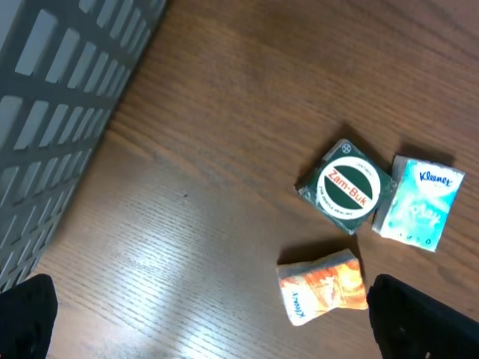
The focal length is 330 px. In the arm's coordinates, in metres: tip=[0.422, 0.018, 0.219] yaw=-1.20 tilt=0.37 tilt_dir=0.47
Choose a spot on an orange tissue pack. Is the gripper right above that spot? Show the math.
Orange tissue pack: pixel (321, 285)
Spot straight below the gripper: (216, 193)
Offset right in the image ≈ 0.095 m
Offset up in the image ≈ -0.077 m
Image right, in the arm's axes = (cos(yaw), sin(yaw)) = (cos(-1.20), sin(-1.20)) = (0.362, -0.932)
Image up, in the arm's axes = (-sin(yaw), cos(yaw)) = (0.932, 0.362)
Move = offset right · image right + offset up · image up = 0.095 · (0.362, -0.932) + (-0.077) · (0.932, 0.362) = (-0.037, -0.116) m
Target = tip + move = (0.422, 0.018) + (-0.037, -0.116) = (0.385, -0.098) m
Distance to move = √((-0.037)² + (-0.116)²) = 0.122 m
Lined up (within 0.02 m)? 0.122 ≥ 0.02, so no
